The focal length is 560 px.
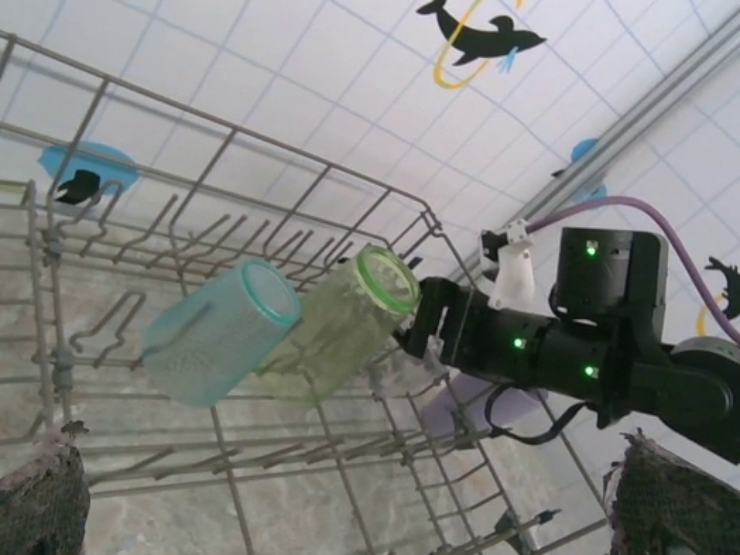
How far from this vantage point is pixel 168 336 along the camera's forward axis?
14.26 inches

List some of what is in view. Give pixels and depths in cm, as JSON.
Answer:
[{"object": "lime cup", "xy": [348, 317], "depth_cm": 40.8}]

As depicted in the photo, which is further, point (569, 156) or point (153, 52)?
point (569, 156)

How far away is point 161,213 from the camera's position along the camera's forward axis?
578 mm

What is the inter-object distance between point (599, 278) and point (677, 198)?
1.630 feet

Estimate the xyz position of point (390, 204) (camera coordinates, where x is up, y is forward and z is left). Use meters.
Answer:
(0.100, 0.759, -0.027)

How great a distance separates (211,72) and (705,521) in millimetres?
513

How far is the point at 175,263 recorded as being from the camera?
0.56 m

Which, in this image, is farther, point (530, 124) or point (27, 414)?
point (530, 124)

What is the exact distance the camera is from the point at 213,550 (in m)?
0.38

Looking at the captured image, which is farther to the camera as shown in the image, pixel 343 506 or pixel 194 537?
pixel 343 506

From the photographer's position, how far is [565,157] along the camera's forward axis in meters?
0.84

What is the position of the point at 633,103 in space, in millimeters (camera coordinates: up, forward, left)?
(248, 806, -377)

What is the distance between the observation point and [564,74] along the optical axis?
69.8 centimetres

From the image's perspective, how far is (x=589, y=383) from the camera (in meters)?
0.38

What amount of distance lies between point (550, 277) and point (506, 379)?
494 millimetres

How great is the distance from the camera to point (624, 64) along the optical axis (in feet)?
2.39

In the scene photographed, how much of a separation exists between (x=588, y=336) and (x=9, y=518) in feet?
1.24
